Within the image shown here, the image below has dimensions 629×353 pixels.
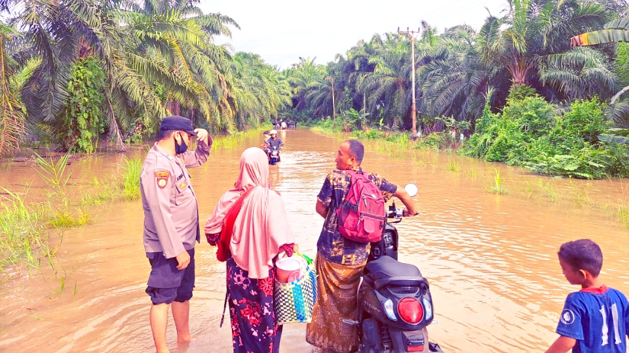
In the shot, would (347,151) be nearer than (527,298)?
Yes

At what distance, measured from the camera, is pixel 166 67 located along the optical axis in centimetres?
1789

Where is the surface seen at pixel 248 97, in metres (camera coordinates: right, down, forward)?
(-5.46, -6.55, 39.69)

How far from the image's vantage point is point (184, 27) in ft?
58.0

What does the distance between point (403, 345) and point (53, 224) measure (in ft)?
19.6

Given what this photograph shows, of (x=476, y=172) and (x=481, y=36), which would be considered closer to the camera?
(x=476, y=172)

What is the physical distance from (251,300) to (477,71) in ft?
66.3

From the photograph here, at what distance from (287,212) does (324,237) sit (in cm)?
514

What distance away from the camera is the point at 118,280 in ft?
16.4

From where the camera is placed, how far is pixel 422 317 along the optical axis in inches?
103

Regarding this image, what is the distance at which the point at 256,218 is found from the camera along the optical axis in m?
2.81

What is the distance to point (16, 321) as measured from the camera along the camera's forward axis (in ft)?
13.1

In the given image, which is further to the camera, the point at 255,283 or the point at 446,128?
the point at 446,128

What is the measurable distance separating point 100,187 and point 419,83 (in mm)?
22107

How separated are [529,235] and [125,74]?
1402 cm

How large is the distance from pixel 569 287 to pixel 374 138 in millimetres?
27056

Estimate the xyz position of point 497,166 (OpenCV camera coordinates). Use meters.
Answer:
(5.68, -0.29, 14.82)

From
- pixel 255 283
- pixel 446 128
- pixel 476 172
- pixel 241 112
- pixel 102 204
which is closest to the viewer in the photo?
pixel 255 283

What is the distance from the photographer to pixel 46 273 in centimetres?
510

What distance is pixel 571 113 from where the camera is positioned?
13.9 meters

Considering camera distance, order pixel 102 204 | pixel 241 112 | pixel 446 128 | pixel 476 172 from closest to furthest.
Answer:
1. pixel 102 204
2. pixel 476 172
3. pixel 446 128
4. pixel 241 112

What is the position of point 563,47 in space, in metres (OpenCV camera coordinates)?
(9.43, -4.88, 18.14)

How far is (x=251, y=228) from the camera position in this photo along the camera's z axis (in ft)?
9.22
